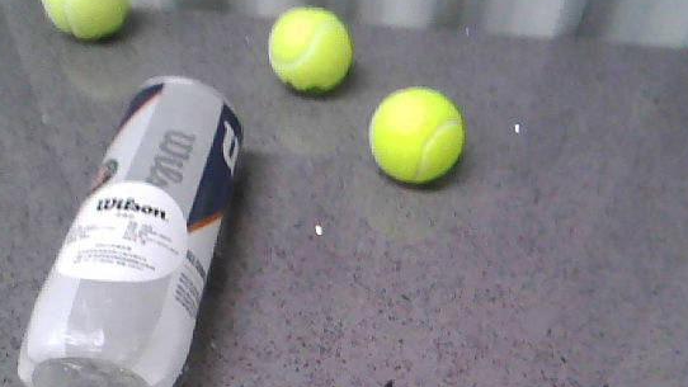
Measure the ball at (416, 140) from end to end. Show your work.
True size ≈ 6.4 cm
Endpoints: (416, 88), (416, 183)
Size in the image = 183 − 88 = 95 px
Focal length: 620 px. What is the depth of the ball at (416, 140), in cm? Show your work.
Distance = focal length × true size ÷ size in the image = 620 × 6.4 ÷ 95 = 41.8 cm
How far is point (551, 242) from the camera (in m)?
0.429
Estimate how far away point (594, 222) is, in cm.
44.6
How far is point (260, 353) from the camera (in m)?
0.353
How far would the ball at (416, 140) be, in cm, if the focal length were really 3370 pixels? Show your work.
Distance = focal length × true size ÷ size in the image = 3370 × 6.4 ÷ 95 = 227.0 cm
